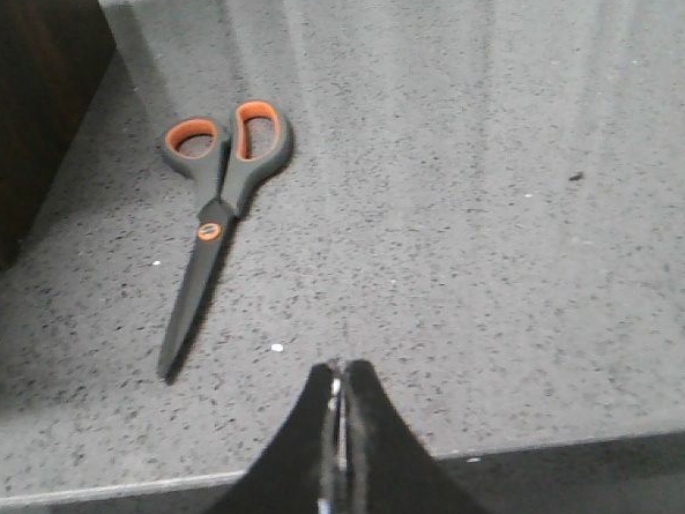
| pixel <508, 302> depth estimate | 23.9 cm. |
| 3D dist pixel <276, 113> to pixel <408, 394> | 20.6 cm. |
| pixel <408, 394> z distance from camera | 21.4 cm. |
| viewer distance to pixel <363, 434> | 8.5 cm. |
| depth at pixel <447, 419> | 20.5 cm. |
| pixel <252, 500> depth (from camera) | 6.9 cm. |
